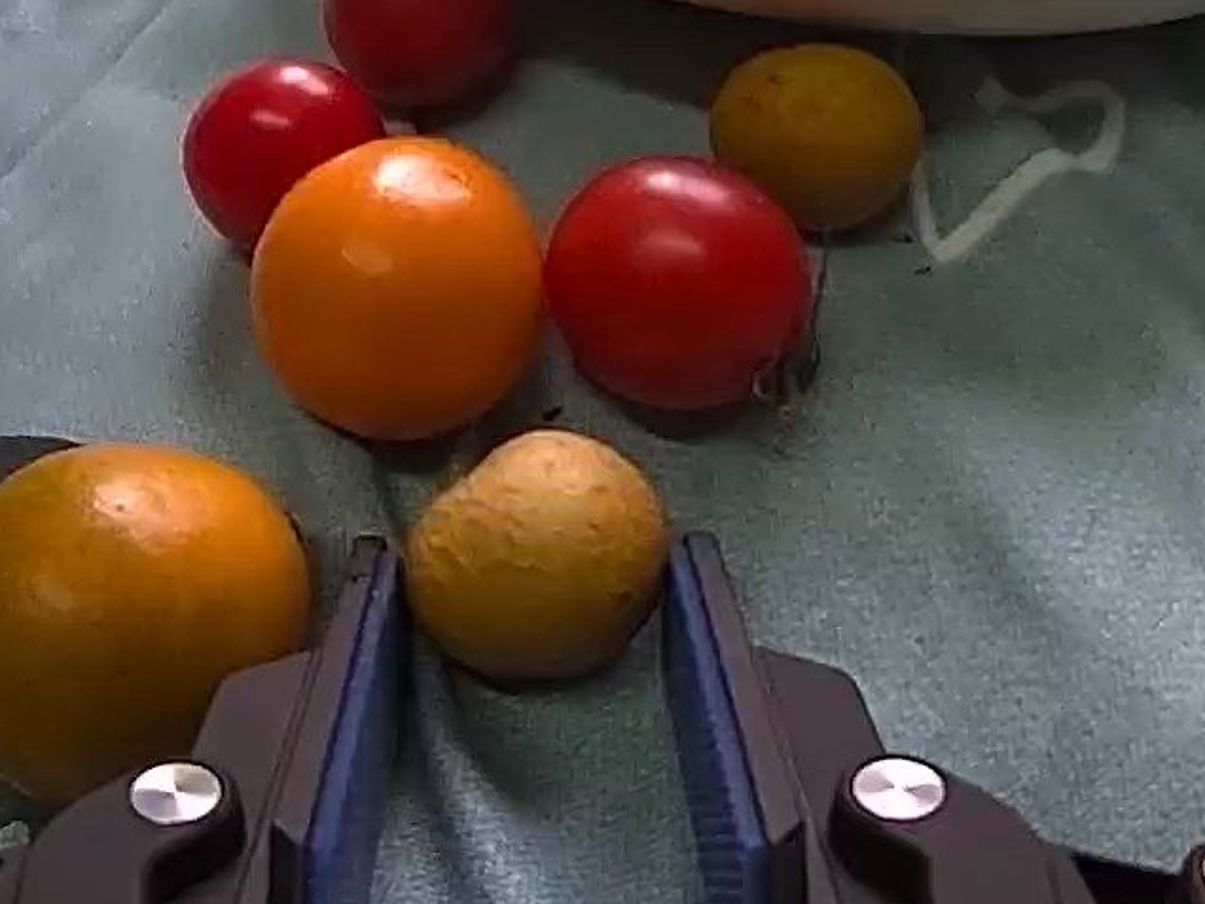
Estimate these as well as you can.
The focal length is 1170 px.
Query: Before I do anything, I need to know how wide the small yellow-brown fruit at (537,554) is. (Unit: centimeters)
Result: ~2.7 centimeters
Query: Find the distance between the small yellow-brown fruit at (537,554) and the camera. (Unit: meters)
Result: ~0.110 meters
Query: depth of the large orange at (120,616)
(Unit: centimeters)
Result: ~10.0 centimeters
